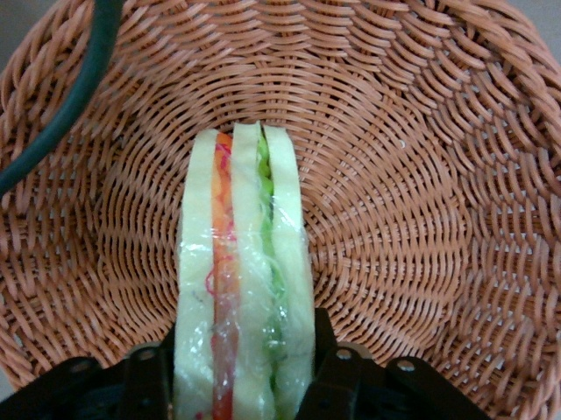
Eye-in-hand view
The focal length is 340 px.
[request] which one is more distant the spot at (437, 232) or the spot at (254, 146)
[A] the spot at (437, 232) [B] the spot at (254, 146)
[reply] A
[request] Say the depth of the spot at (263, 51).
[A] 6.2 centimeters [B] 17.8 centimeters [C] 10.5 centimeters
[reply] B
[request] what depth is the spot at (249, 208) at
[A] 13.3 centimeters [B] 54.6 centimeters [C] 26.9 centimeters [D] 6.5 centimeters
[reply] A
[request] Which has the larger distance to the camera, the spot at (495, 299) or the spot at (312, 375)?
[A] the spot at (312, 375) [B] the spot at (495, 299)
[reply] B
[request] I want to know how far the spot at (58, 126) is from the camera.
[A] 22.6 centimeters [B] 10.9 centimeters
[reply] B
